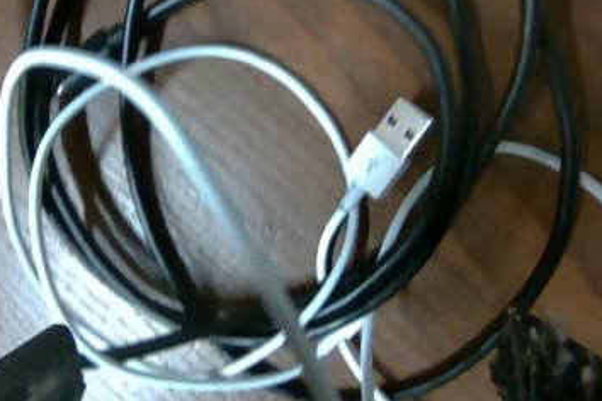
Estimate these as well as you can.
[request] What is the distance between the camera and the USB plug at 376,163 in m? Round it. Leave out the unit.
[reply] 0.15
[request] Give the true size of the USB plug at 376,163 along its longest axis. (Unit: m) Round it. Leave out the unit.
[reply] 0.03
